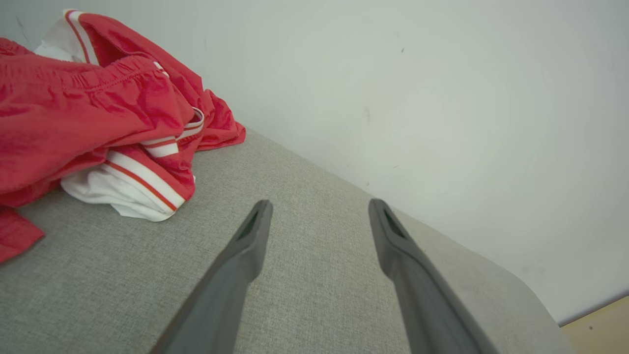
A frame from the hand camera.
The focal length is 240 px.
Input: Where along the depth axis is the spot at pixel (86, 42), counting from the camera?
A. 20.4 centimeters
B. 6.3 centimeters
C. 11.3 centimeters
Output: A
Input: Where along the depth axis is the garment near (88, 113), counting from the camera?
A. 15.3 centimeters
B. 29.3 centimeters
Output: A
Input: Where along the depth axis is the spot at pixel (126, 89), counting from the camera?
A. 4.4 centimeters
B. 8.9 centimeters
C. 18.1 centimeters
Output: C
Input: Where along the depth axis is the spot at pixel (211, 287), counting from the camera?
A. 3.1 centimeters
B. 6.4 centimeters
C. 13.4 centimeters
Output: B
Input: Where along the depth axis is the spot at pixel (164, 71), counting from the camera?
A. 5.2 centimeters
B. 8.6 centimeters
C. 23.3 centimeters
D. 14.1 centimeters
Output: C
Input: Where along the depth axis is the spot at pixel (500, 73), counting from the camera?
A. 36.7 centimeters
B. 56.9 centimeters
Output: B
